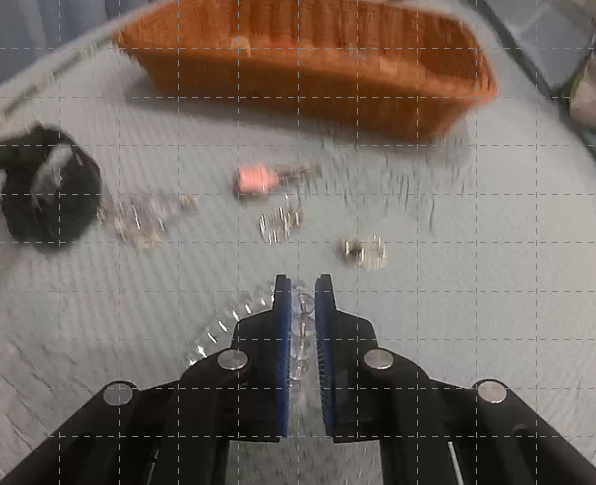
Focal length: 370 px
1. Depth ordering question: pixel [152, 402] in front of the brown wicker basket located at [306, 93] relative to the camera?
Yes
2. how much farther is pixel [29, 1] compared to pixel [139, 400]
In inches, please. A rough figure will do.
Looks like 12 in.
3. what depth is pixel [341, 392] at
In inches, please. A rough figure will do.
It's 3 in away.
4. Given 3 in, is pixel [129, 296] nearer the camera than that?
No
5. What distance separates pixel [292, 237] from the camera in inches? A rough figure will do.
I'd estimate 8 in.
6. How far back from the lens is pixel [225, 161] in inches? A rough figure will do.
That's 9 in.
